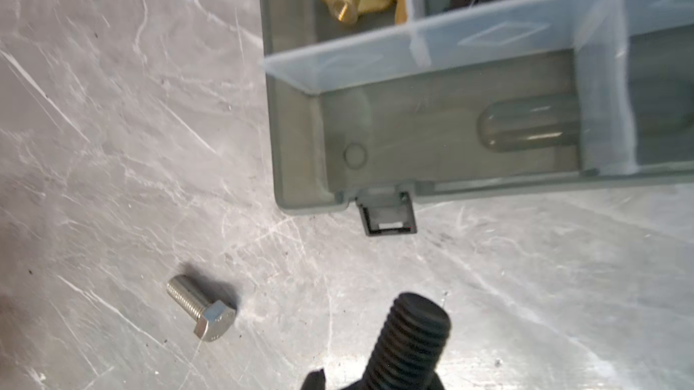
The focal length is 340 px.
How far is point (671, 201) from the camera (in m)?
0.16
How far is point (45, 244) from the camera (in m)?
0.29
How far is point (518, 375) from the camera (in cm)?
18.4
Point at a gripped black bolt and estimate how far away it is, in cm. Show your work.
Location: (412, 338)
Edge pixels: (369, 358), (429, 384)
Size in pixels = √((429 − 369)² + (384 − 358)²) = 65 px
True size ≈ 1.4 cm
Depth = focal length × true size ÷ size in pixels = 340 × 1.4 ÷ 65 = 7.3 cm
